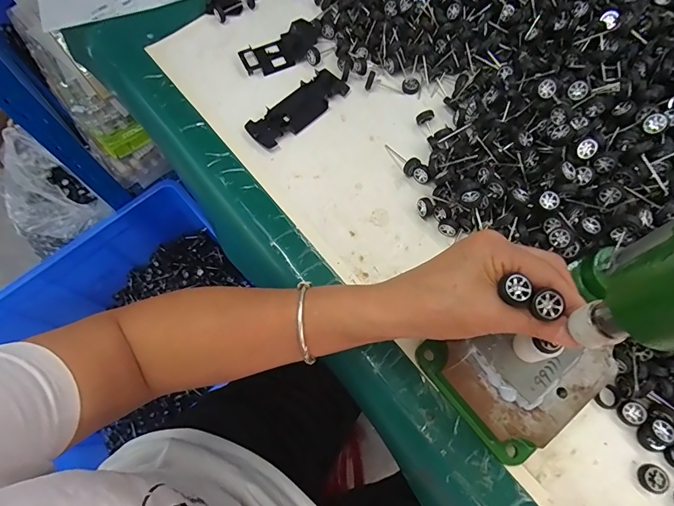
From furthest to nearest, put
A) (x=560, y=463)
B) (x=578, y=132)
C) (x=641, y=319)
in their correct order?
(x=578, y=132)
(x=560, y=463)
(x=641, y=319)

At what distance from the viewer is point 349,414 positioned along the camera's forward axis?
57.7 cm

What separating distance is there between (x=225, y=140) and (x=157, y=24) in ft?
0.695

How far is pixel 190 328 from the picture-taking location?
0.948ft

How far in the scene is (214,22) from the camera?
0.516 meters

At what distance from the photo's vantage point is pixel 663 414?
0.322 m

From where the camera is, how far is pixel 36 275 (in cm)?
88.9

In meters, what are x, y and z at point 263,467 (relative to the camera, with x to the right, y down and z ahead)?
(-0.081, 0.237, 0.442)

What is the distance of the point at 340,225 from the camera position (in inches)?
16.03

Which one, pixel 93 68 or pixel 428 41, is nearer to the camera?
pixel 428 41

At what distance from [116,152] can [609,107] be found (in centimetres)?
87.3

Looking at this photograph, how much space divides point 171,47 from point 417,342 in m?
0.463

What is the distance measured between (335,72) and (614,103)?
0.943 feet

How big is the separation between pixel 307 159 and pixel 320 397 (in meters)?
0.332

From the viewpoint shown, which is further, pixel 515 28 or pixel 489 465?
pixel 515 28

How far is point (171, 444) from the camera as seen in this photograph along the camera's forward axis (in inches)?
16.44

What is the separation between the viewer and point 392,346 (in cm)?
35.9

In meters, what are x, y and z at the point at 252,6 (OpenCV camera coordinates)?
(-0.111, -0.323, 0.525)

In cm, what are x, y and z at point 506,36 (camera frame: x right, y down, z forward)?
(20.5, -26.1, 48.3)

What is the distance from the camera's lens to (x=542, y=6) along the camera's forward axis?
0.467m

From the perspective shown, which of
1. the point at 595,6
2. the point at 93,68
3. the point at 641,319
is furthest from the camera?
the point at 93,68

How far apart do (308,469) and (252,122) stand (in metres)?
0.457

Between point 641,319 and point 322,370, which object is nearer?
point 641,319
